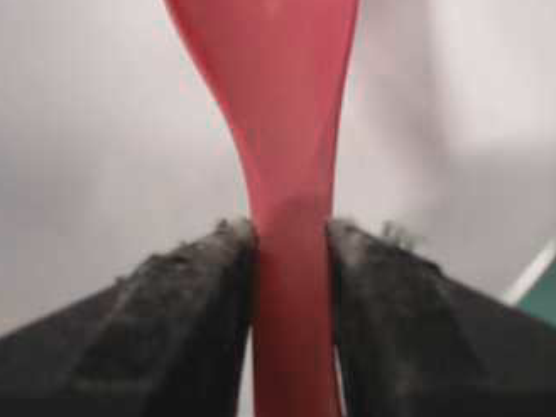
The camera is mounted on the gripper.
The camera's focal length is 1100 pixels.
(1) In this picture, how far from the camera is the surface at (179, 83)? [cm]
Solution: 21.0 cm
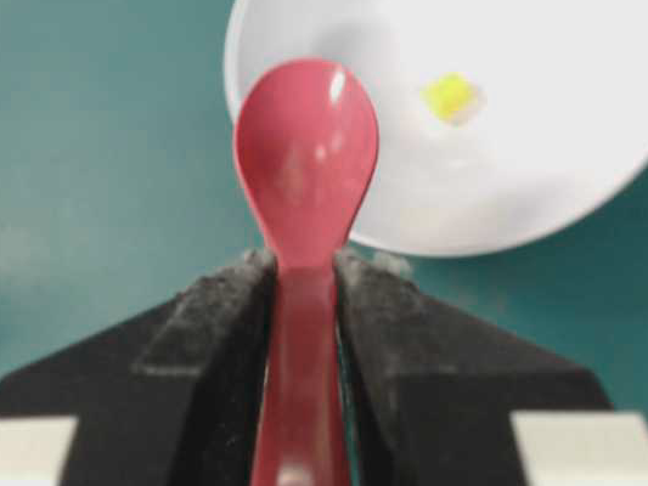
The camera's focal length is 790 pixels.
(2) In this picture, how far from the camera is the surface at (474, 157)? [cm]
Solution: 29.2 cm
